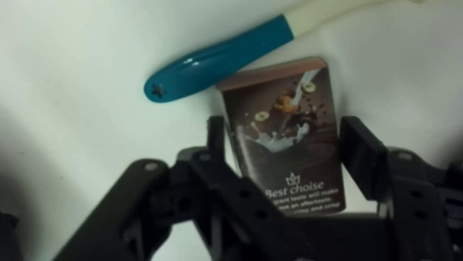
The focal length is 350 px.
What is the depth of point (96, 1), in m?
0.15
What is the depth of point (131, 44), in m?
0.16
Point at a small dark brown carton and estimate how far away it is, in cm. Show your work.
Position in the image: (277, 96)
Edge pixels: (234, 153), (336, 132)
Span in the image = √((336 − 234)² + (153 − 132)²) = 104 px
True span ≈ 4.6 cm
Depth = focal length × true span ÷ span in the image = 350 × 4.6 ÷ 104 = 15.5 cm
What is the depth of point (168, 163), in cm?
18.3
